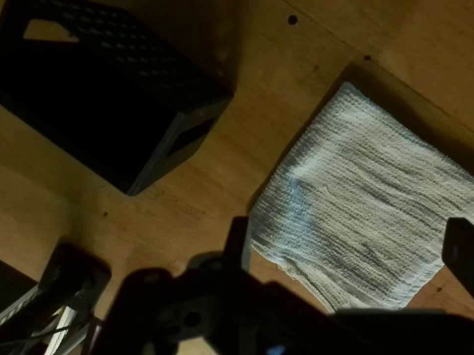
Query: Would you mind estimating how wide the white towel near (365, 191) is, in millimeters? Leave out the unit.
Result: 202
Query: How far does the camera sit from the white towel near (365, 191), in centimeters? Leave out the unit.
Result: 36.9
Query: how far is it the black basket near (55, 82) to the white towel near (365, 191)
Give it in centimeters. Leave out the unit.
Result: 29.7
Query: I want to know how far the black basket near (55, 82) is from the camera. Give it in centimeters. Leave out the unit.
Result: 30.1
